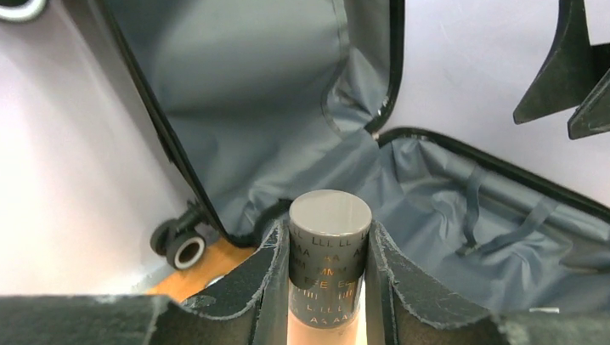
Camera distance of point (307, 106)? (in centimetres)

It's about 55.6 cm away.

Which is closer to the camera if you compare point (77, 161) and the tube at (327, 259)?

The closer one is the tube at (327, 259).

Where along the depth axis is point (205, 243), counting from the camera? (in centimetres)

Roughly 50.8 cm from the viewpoint.

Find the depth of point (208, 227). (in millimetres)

536 mm or so.

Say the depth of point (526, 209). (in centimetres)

It's roughly 55.1 cm from the lens.

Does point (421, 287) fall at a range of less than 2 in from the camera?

no

